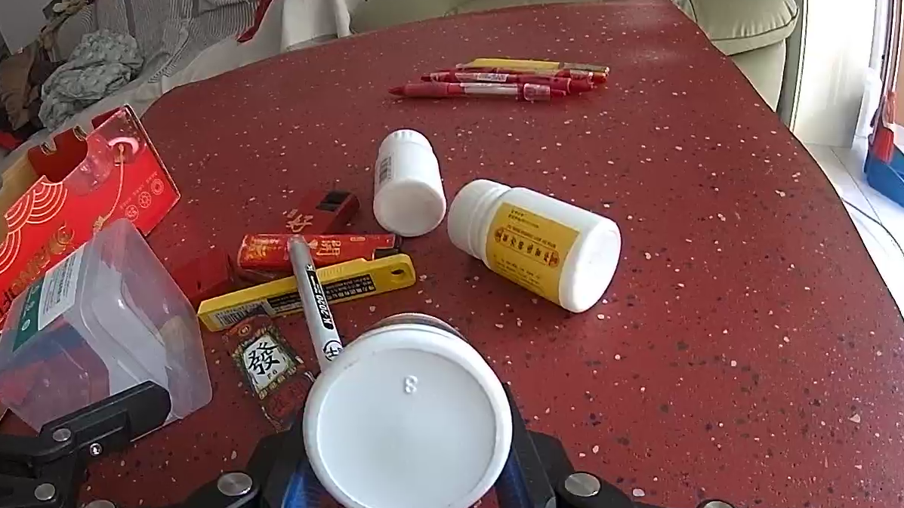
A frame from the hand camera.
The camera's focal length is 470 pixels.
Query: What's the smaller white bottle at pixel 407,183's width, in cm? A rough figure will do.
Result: 3 centimetres.
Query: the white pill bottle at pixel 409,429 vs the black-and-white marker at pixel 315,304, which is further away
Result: The black-and-white marker.
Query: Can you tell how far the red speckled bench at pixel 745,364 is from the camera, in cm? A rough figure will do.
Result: 13 centimetres.
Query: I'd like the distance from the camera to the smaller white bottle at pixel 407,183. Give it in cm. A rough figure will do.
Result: 20 centimetres.
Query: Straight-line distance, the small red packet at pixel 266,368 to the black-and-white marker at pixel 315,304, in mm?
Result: 32 millimetres.
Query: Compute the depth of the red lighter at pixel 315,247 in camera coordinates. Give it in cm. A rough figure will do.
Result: 21 centimetres.
